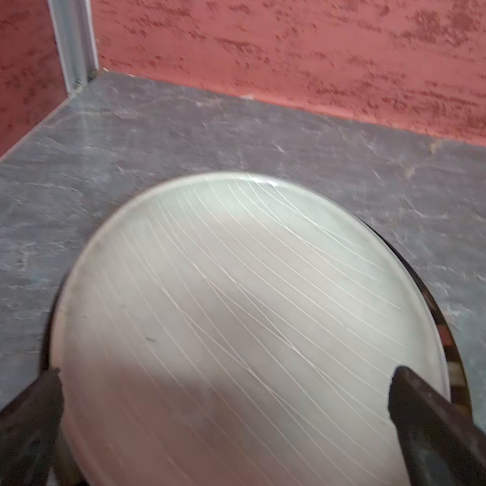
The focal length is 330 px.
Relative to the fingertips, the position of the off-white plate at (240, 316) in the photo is higher.
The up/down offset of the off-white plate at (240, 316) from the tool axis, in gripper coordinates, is 2.2 in down.
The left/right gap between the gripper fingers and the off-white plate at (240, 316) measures 0.4 in right.
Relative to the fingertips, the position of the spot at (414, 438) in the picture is lower.
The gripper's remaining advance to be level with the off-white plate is 3.2 in.
